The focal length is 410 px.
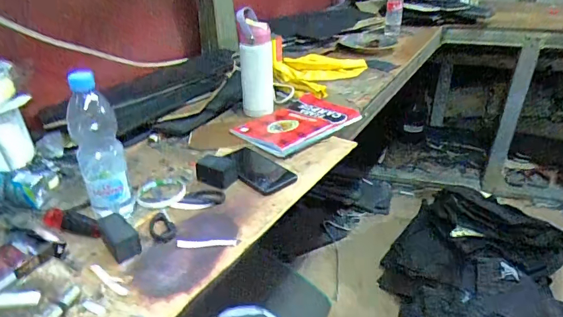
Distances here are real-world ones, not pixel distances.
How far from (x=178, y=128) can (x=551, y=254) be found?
1.264 metres

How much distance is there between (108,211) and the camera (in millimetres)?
623

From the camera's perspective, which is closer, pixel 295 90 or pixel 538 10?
pixel 295 90

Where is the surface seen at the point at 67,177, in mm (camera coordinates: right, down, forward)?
(-402, 35, 766)

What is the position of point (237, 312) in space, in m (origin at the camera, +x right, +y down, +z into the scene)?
(-0.051, 0.177, 0.471)

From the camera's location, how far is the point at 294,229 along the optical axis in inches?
64.82

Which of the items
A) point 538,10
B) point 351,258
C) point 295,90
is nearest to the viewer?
point 295,90

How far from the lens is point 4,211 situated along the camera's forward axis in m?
0.657

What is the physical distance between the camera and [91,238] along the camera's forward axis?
0.629m

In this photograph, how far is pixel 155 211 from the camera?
0.664 metres

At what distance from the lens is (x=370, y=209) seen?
6.031ft

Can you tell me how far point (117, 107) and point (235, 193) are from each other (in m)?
0.476

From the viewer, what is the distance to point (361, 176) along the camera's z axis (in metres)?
1.932

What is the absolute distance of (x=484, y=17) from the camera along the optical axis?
1644 mm

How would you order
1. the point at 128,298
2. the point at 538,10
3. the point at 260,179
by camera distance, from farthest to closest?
the point at 538,10, the point at 260,179, the point at 128,298

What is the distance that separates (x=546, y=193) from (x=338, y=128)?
1.550 meters

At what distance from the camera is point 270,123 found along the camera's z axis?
0.887m

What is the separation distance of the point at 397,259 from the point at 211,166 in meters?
0.995

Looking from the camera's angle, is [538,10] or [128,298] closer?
[128,298]

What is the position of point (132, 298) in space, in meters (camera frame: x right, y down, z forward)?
(-0.190, 0.177, 0.520)

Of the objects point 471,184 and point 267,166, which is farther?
point 471,184

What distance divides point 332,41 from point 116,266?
42.32 inches

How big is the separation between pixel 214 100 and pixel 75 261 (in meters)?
0.521
